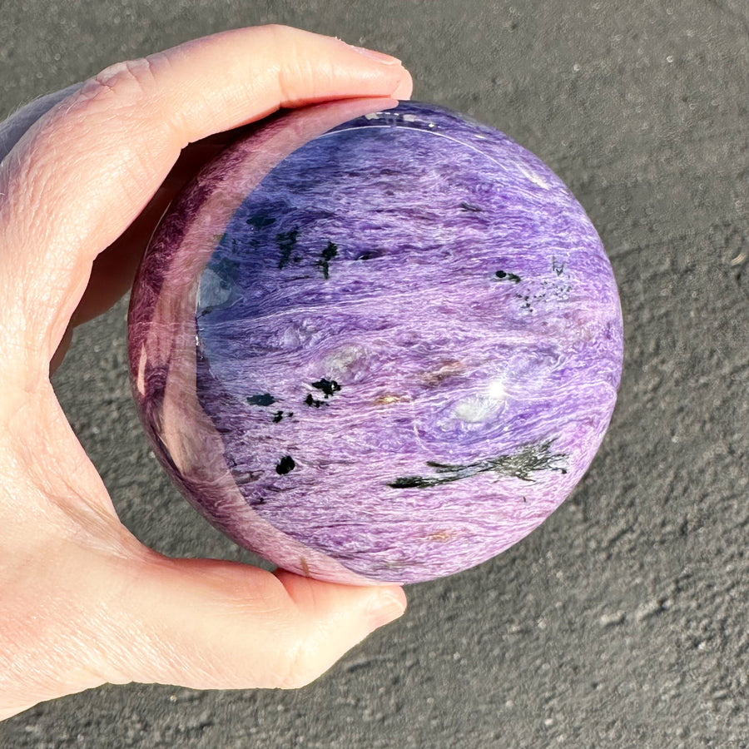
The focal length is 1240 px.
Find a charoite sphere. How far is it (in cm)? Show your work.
Location: (375, 342)
Endpoints: (129, 329), (618, 355)
Apparent size = sqrt((618 - 129)**2 + (355 - 329)**2) = 490 px
True size ~ 8.5 cm
Depth = focal length * true size / apparent size = 1240 * 8.5 / 490 = 21.5 cm
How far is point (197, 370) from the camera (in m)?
0.215
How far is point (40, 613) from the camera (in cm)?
22.6
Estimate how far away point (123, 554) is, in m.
0.233
